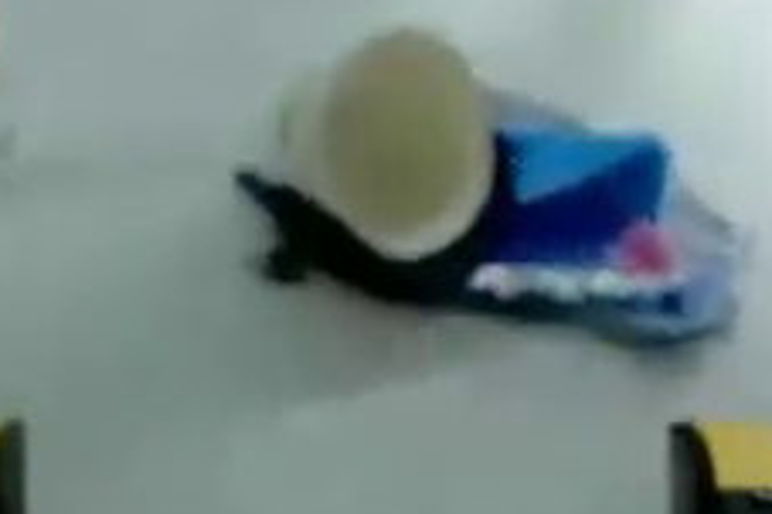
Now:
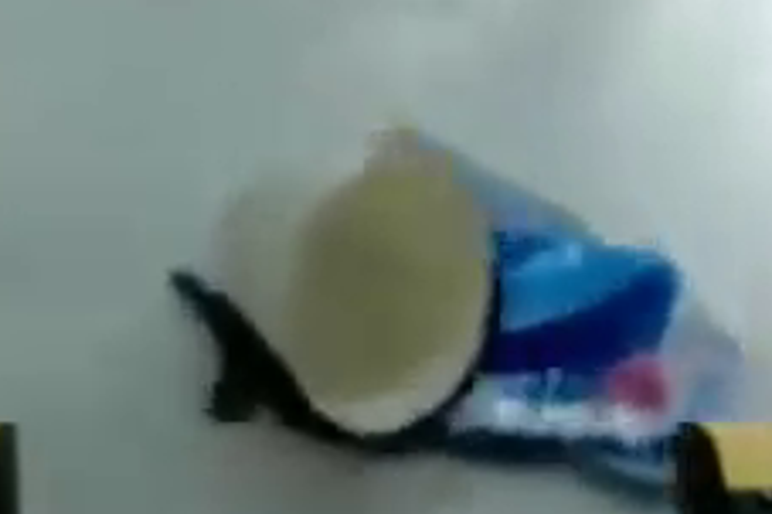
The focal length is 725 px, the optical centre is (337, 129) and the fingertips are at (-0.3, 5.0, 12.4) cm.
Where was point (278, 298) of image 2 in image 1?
[317, 156]
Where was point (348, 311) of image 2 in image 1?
[369, 151]
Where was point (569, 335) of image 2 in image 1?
[574, 206]
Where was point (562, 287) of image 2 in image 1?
[565, 164]
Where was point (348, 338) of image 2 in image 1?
[372, 177]
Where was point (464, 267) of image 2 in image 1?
[465, 113]
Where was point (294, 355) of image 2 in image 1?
[337, 203]
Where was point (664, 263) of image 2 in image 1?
[657, 142]
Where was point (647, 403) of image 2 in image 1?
[653, 268]
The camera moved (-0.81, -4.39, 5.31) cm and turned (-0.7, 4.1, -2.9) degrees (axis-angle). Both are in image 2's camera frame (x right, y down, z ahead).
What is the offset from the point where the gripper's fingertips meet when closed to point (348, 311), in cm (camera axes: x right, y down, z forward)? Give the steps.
Match in image 1: (369, 151)
Lens distortion: small
With the camera's turn undone = (369, 151) rotated by (0.7, -4.1, 2.9) degrees = (316, 142)
Shift in y = 142 - 311 = -169 px
Pixels from centre = 142 - 129 = 13 px
Depth = (focal length * move down - pixels from centre * move ahead) / shift = (725 * (-4.39) - 13 * 5.31) / (-169) = (-3182.75 - 69.03) / (-169) = -3251.78 / (-169) = 19.2 cm
Right of the camera = (x - centre x) * depth / focal length = (348 - 337) * 19.2 / 725 = 0.3 cm
Down from the camera = (y - centre y) * depth / focal length = (311 - 129) * 19.2 / 725 = 4.8 cm
Offset = (right, down, depth) - fingertips = (0.3, 4.8, 19.2) - (-0.3, 5.0, 12.4) = (0.6, -0.2, 6.8) cm
Between the fingers? no
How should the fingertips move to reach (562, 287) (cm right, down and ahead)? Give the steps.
Match in image 1: (565, 164)
Lens distortion: small
With the camera's turn undone = (565, 164) rotated by (0.7, -4.1, 2.9) degrees = (507, 164)
Shift in y = 164 - 287 = -123 px
Pixels from centre = 164 - 129 = 35 px
Depth = (focal length * move down - pixels from centre * move ahead) / shift = (725 * (-4.39) - 35 * 5.31) / (-123) = (-3182.75 - 185.85) / (-123) = -3368.6 / (-123) = 27.4 cm
Right of the camera: about 9.0 cm
Down from the camera: about 6.3 cm
Offset = (right, down, depth) - fingertips = (9.0, 6.3, 27.4) - (-0.3, 5.0, 12.4) = (9.3, 1.3, 15.0) cm
Between the fingers? no
